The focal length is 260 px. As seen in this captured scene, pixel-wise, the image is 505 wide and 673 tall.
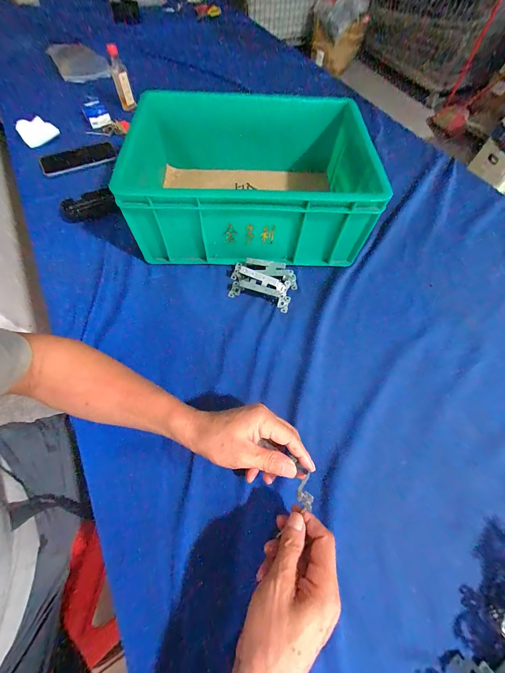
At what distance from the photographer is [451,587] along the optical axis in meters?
0.29

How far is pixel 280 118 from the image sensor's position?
505mm

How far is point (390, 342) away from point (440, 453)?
0.17m

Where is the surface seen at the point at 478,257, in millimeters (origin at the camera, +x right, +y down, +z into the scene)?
(439, -153, 505)

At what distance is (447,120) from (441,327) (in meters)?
2.43

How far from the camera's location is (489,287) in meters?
0.47

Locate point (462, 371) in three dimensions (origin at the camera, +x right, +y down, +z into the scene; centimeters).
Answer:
(32.1, 5.4, 39.8)

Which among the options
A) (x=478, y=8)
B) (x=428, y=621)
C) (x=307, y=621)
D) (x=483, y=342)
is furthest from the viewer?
(x=478, y=8)

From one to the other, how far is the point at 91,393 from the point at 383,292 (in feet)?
1.56

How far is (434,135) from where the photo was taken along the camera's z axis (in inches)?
78.79

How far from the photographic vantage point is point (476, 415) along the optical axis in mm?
367

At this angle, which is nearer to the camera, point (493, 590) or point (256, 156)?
point (493, 590)

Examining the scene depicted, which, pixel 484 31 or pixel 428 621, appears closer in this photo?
pixel 428 621

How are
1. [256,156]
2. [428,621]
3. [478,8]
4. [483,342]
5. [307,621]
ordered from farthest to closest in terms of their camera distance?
[478,8] > [256,156] > [483,342] > [428,621] > [307,621]

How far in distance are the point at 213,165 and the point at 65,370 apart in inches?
20.39

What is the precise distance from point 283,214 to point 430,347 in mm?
312

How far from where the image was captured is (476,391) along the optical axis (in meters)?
0.38

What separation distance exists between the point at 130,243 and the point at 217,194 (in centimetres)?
40.0

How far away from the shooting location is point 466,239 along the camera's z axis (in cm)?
52.9

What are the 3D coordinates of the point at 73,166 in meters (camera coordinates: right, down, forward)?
(-0.393, -0.375, 0.573)

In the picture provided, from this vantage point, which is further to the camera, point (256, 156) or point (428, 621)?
point (256, 156)

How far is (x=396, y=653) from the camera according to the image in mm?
263

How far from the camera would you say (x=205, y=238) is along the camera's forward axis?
0.43 m
